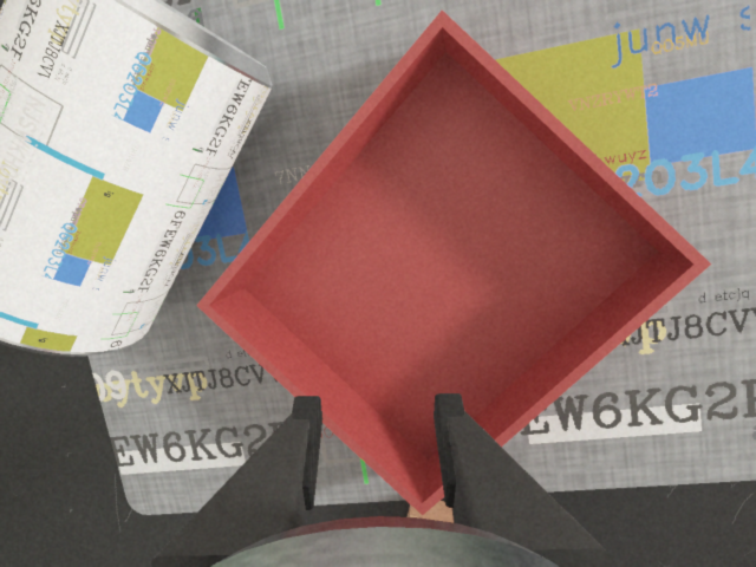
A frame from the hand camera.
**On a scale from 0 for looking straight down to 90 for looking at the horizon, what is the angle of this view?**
14 deg.

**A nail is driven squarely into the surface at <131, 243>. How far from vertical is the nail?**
57 deg.

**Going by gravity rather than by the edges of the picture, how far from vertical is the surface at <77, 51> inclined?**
78 deg.

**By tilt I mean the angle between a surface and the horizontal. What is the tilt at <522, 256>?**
0 deg.

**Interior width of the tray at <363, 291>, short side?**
102 mm.

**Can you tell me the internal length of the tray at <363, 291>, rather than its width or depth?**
117 mm.

